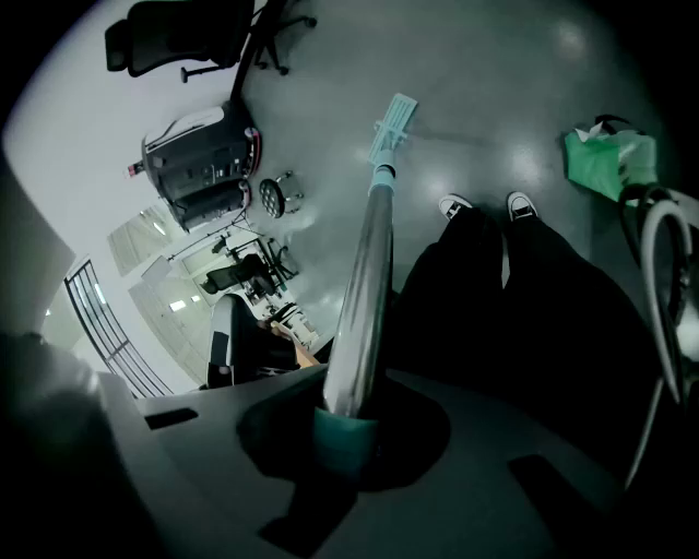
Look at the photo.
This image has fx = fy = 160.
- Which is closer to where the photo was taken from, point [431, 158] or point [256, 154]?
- Checking point [431, 158] against point [256, 154], the one with less depth is point [431, 158].
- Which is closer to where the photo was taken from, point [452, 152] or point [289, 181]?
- Checking point [452, 152] against point [289, 181], the one with less depth is point [452, 152].
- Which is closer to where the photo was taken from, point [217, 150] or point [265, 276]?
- Checking point [217, 150] against point [265, 276], the one with less depth is point [217, 150].
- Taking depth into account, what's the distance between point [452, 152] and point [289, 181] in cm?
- The distance of point [452, 152] from point [289, 181] is about 129.8 cm.
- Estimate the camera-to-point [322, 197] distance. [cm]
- Relative to the camera, point [322, 197] sits at a depth of 116.3 cm.
